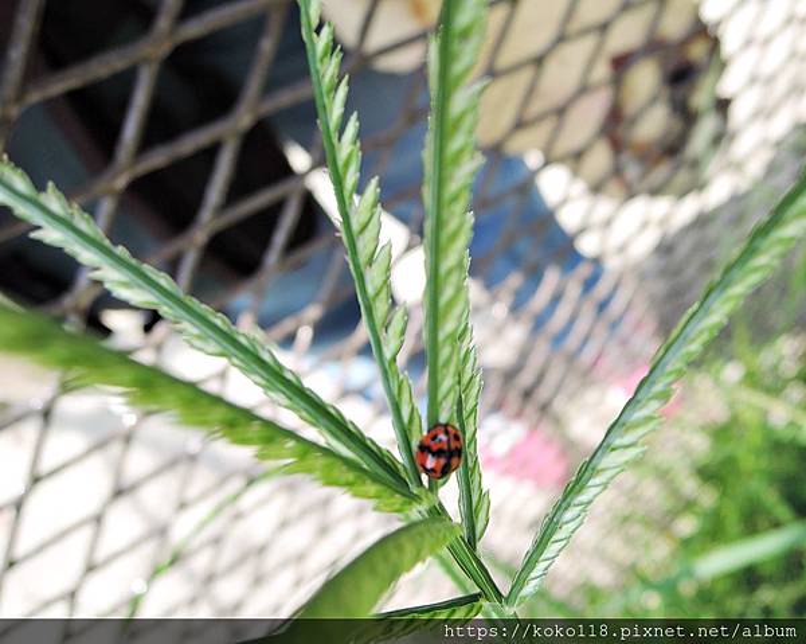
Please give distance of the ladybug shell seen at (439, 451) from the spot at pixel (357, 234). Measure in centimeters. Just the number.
2.0

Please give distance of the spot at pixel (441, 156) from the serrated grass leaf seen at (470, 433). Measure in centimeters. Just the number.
2.7

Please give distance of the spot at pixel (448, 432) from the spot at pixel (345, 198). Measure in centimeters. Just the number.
2.1

